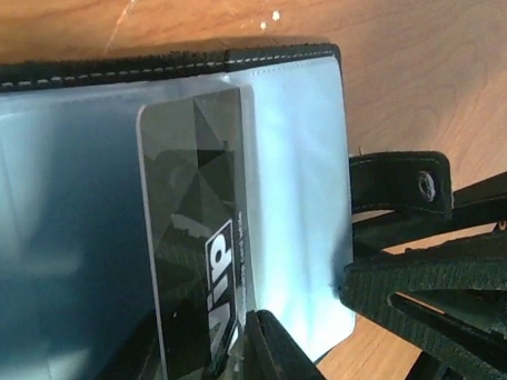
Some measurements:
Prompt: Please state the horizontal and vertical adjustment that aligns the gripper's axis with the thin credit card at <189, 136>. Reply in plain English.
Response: To aim the arm at the thin credit card at <189, 136>, jog it 0.2 inches left and 1.7 inches up.

